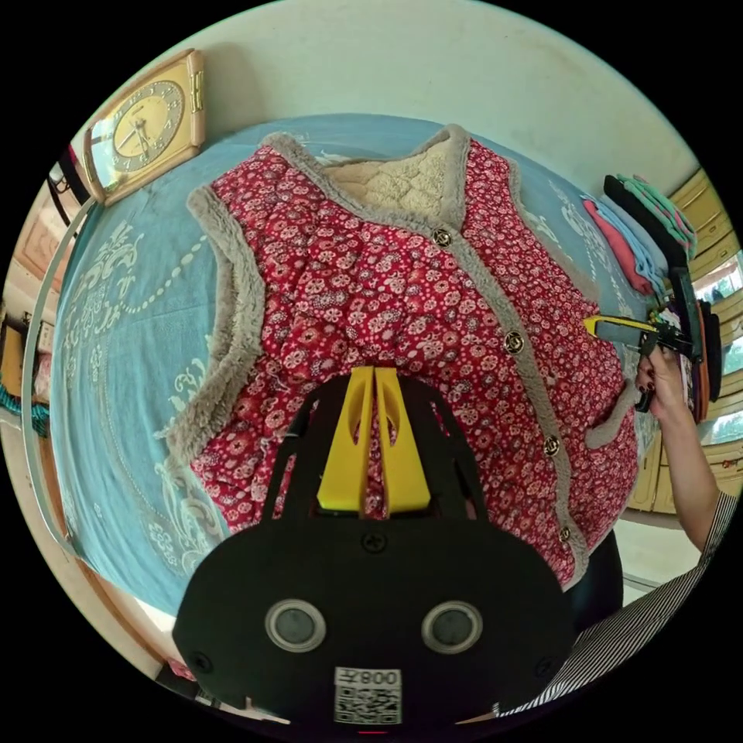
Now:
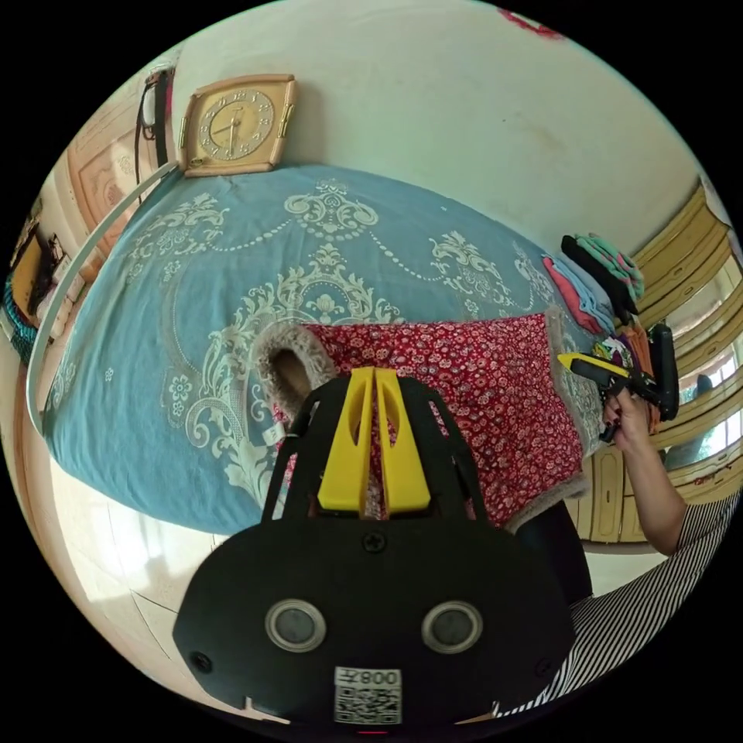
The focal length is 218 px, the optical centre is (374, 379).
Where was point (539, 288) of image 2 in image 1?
[593, 245]
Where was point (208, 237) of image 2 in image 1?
[121, 293]
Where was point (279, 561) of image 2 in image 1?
on the gripper
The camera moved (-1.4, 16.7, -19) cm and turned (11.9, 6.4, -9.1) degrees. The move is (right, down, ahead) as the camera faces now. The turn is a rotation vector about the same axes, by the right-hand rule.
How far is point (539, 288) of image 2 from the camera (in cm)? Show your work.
In image 1: (593, 245)
Lens distortion: too large to triangulate
Estimated depth ≈ 69.0 cm
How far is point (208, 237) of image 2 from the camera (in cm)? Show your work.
In image 1: (121, 293)
Lens distortion: too large to triangulate
Estimated depth ≈ 35.8 cm
